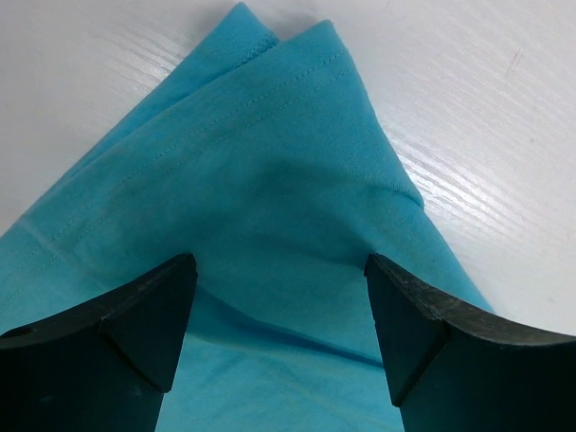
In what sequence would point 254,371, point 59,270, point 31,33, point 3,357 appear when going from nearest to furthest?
point 3,357, point 31,33, point 59,270, point 254,371

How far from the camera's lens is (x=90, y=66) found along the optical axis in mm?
127

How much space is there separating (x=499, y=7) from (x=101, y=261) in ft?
0.59

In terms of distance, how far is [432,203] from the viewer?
0.16 m

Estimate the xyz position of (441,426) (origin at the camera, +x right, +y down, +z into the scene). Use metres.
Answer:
(0.033, 0.046, 0.078)

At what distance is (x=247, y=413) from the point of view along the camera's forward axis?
7.18 inches

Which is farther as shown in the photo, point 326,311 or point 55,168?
point 326,311

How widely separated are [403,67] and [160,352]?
13.0 cm

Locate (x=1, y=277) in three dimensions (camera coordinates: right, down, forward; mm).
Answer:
(-114, 24, 147)

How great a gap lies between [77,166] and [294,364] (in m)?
0.12

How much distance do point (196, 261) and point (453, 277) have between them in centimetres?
11.2

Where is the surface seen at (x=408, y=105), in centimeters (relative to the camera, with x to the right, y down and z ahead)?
(4.7, -4.3, 14.3)

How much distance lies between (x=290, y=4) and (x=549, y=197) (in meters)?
0.14

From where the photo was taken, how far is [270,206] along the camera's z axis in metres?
0.15

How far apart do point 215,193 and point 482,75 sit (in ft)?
0.37

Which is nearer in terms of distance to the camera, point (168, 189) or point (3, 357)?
point (3, 357)

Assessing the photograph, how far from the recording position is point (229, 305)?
6.27 inches

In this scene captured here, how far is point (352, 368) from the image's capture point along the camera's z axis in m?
0.17

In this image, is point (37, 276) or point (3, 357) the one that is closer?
point (3, 357)

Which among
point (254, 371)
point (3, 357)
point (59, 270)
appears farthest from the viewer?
point (254, 371)

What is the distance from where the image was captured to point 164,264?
129 mm

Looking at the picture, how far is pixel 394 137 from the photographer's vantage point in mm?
147

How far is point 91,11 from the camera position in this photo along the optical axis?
122mm
